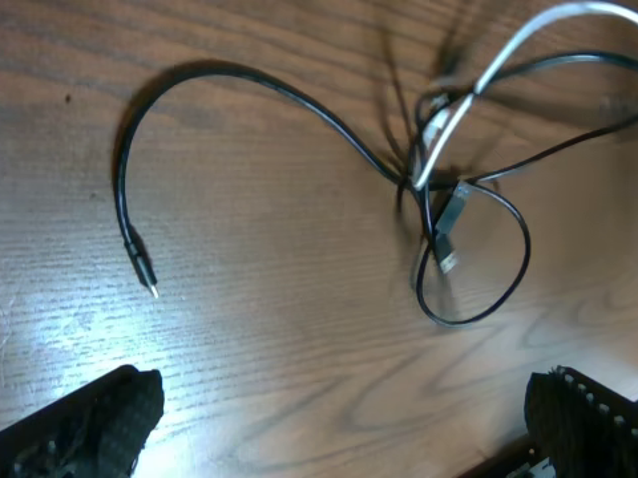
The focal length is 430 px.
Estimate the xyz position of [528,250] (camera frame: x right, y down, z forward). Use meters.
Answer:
(0.203, 0.011, 0.405)

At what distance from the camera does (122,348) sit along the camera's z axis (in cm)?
23.5

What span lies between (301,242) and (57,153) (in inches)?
5.28

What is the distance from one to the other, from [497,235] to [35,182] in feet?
1.099

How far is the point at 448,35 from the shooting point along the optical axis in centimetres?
27.8

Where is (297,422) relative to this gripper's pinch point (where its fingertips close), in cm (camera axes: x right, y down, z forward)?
(-2.1, 10.2, 22.4)

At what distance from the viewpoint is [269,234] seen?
0.258 m

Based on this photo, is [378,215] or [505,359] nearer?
[378,215]

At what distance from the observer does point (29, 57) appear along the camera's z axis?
0.584ft

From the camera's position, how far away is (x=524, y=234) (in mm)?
394

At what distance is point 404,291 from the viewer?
0.334m

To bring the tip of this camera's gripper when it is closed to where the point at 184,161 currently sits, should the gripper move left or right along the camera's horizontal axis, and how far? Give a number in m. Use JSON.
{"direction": "left", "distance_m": 0.072}

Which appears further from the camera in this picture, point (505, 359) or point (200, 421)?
point (505, 359)

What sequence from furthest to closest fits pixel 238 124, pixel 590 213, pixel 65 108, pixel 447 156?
pixel 590 213 → pixel 447 156 → pixel 238 124 → pixel 65 108

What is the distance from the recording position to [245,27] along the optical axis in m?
0.215

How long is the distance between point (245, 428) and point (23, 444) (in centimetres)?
24.9

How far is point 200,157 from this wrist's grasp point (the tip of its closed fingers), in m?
0.163

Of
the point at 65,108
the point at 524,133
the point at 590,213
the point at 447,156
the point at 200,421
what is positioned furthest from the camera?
the point at 590,213

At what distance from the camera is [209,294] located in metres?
0.250

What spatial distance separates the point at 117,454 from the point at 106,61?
0.539 feet

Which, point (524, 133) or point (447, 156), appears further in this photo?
point (524, 133)

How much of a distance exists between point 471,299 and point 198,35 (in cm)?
30.3

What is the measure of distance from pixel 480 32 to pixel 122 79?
0.232m

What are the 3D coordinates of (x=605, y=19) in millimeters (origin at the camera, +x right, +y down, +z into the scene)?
(251, -193, 359)

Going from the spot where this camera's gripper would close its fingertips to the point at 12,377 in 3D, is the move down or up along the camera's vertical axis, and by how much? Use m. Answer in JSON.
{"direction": "down", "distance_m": 0.032}

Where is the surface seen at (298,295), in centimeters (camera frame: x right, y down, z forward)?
(-1.3, 3.7, 28.3)

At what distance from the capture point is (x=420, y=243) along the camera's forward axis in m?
0.326
